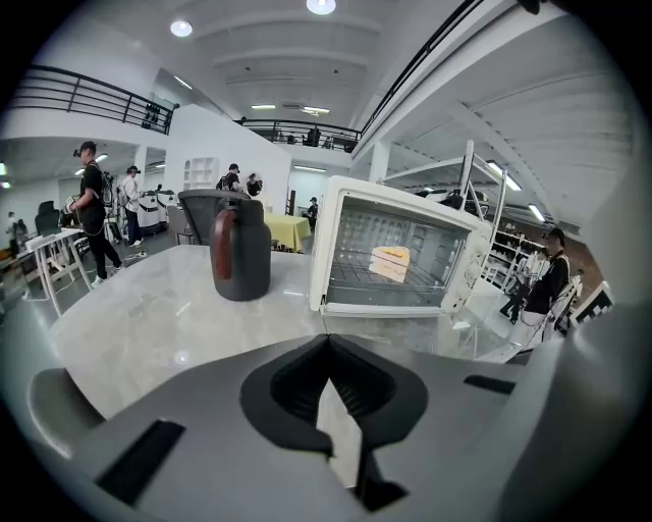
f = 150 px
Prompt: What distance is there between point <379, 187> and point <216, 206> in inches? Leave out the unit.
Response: 30.6

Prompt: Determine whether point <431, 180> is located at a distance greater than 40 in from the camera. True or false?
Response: true

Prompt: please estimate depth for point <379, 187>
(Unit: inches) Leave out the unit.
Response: 8.8

